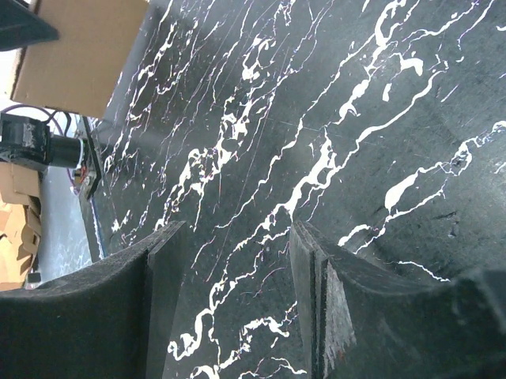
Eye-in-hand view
if the hand moves 20 cm straight ahead, does it still fall short of the box seen at (69, 74)
a: Yes
b: No
Answer:
a
How far to the left or right of where the gripper is pointing is the box seen at (69, 74)?
a: left 26 cm
b: right 26 cm
Answer:
a
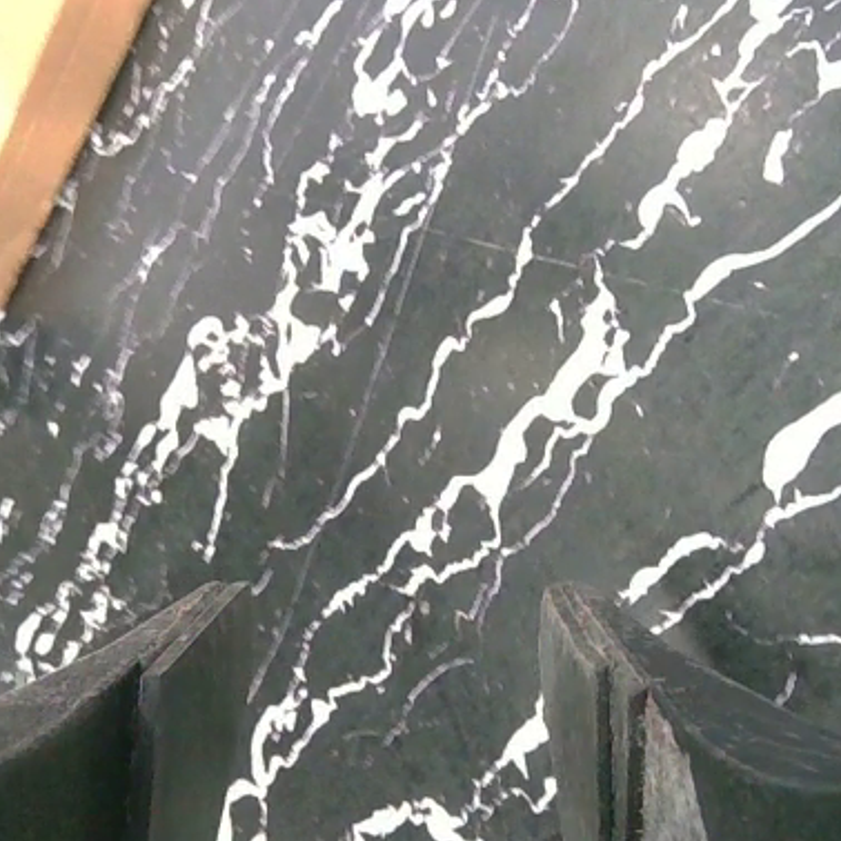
if the hand moves 70 cm straight ahead, does it still fall short of the brown cardboard blank seen at (32, 36)
a: Yes
b: No
Answer:
b
How far to the left or right of where the gripper is pointing is the brown cardboard blank seen at (32, 36)?
a: right 16 cm
b: left 16 cm
Answer:
b
